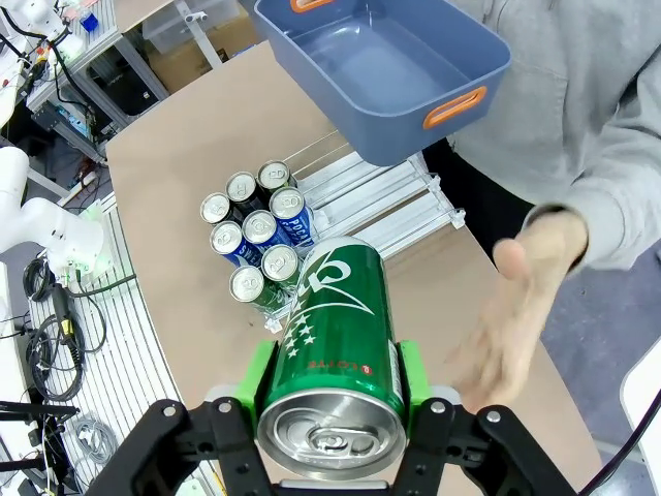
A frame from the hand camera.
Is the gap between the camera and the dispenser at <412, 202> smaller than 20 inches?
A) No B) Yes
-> A
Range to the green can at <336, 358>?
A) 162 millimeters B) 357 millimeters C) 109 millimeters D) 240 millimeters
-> C
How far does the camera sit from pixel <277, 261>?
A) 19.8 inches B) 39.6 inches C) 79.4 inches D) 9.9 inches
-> A
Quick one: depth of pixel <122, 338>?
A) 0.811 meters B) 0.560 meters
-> A
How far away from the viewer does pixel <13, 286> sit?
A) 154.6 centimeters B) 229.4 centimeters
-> A
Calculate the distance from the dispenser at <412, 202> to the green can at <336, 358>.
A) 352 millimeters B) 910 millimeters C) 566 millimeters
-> C
